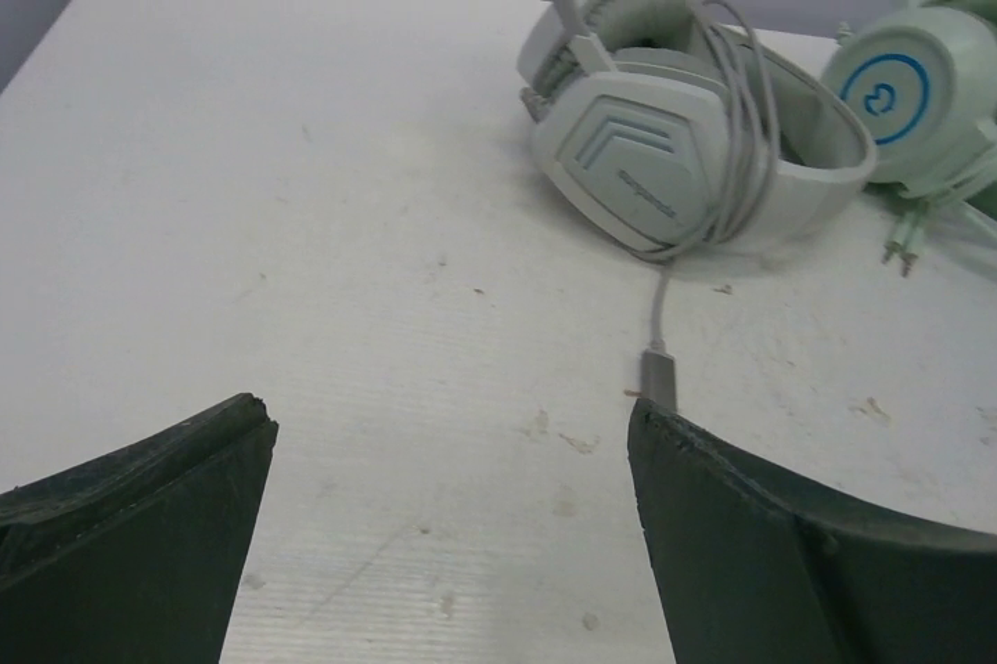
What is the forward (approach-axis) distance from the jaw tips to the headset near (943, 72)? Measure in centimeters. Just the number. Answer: 24.3
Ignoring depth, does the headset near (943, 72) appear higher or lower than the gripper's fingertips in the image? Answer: higher
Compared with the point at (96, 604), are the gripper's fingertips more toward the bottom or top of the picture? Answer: top
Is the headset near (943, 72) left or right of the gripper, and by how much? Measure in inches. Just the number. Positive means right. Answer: +10.5
